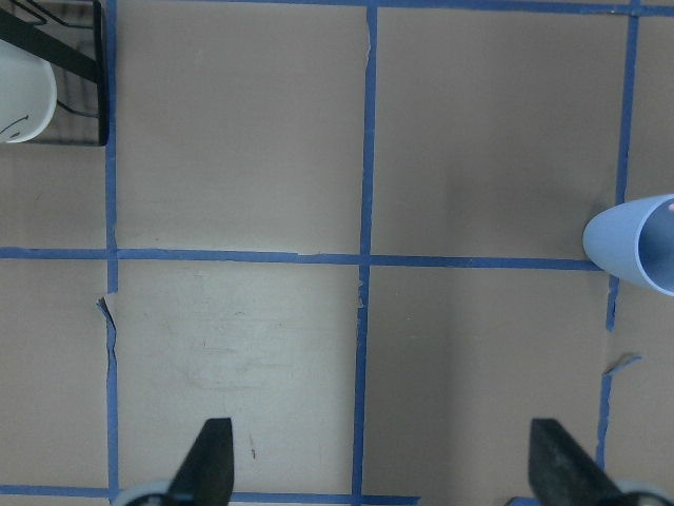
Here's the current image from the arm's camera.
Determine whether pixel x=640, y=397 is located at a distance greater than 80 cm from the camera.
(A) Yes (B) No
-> B
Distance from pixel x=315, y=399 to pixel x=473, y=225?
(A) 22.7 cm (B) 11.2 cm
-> A
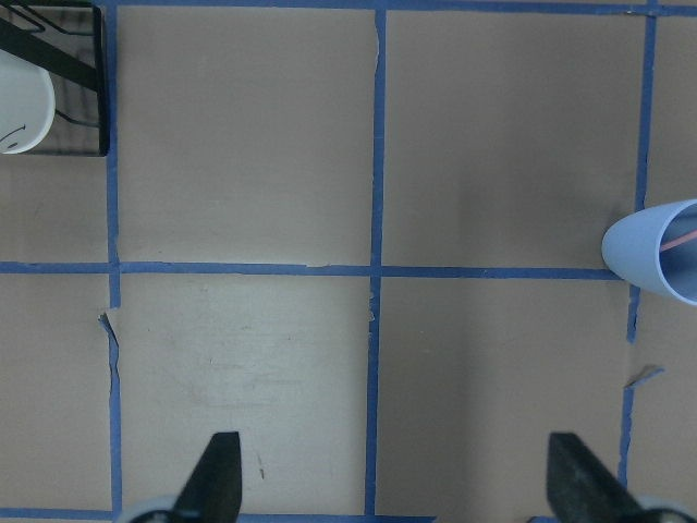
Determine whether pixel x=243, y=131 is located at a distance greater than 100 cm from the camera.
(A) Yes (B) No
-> B
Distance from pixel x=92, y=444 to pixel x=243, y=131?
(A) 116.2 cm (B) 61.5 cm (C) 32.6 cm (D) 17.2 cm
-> C
